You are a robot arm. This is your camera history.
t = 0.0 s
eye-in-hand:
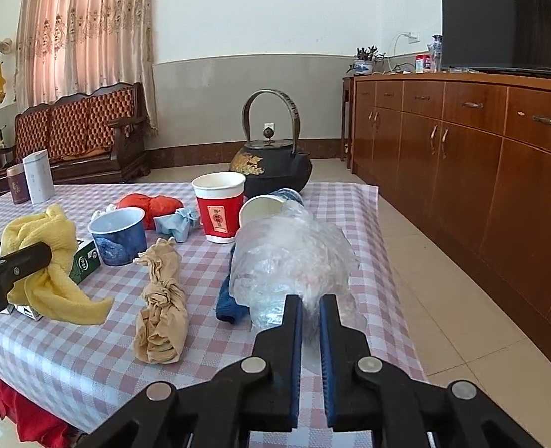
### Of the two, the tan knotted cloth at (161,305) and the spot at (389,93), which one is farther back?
The spot at (389,93)

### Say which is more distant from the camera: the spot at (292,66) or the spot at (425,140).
The spot at (292,66)

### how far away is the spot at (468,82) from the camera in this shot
0.88 m

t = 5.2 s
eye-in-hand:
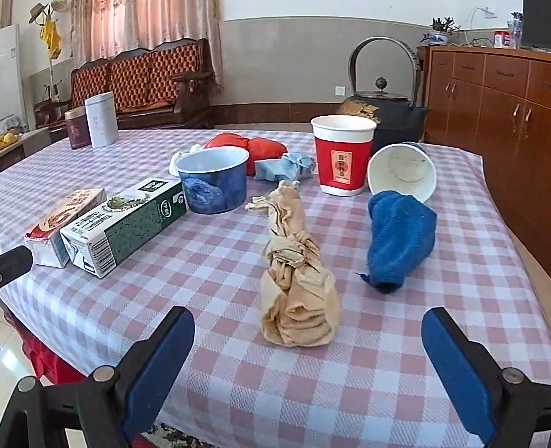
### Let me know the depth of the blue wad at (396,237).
0.20 m

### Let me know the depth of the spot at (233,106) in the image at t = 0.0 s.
2.58 m

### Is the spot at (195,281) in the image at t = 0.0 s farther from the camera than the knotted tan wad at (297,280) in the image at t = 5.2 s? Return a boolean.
True

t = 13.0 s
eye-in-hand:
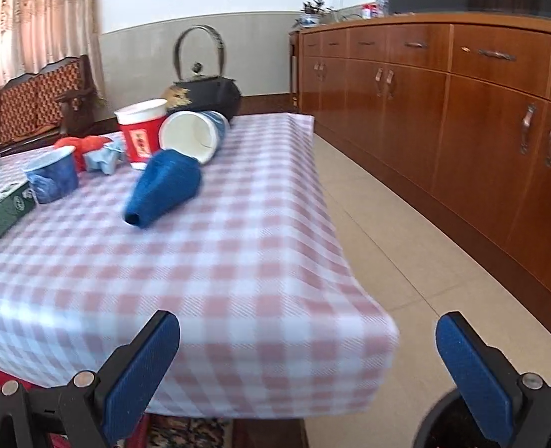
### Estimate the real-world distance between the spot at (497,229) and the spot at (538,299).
0.25 m

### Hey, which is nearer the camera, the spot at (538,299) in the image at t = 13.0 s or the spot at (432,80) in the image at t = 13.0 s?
The spot at (538,299) in the image at t = 13.0 s

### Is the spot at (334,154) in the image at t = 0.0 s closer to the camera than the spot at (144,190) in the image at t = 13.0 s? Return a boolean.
False

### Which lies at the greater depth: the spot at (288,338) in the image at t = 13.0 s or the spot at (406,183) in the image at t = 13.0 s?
The spot at (406,183) in the image at t = 13.0 s

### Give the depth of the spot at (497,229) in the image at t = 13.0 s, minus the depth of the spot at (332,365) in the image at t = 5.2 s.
0.57 m

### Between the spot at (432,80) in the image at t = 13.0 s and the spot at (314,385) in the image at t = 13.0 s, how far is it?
1.04 m

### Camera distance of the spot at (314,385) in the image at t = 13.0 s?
0.17 m

